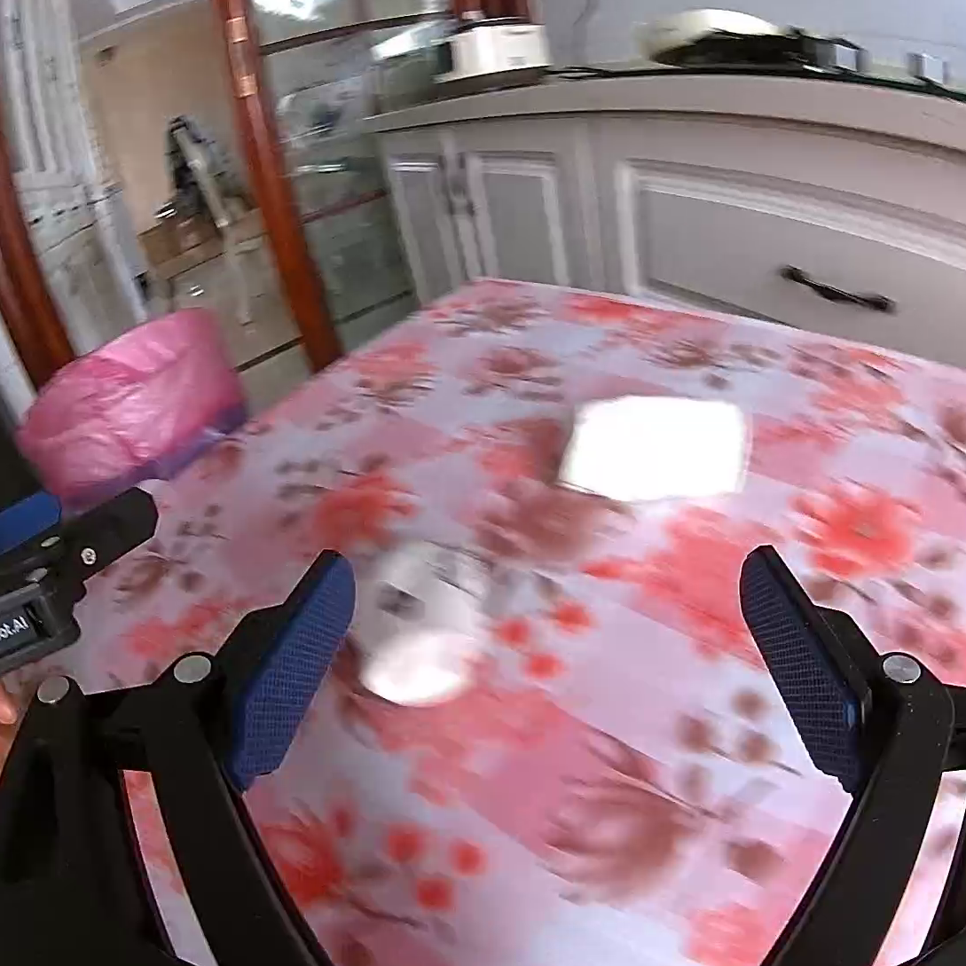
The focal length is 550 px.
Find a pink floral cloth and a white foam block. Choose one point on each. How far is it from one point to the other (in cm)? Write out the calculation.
Pink floral cloth: at (621, 806), depth ~ 15.9 cm
White foam block: at (631, 450), depth ~ 26.8 cm
Gap across the image ~ 12.4 cm
Depth gap = 26.8 - 15.9 = 10.9 cm
Total distance = sqrt(gap across the image**2 + depth gap**2) = sqrt(12.4**2 + 10.9**2) = 16.5 cm
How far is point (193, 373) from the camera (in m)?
0.382
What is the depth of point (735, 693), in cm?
18.9
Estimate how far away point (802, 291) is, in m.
0.526
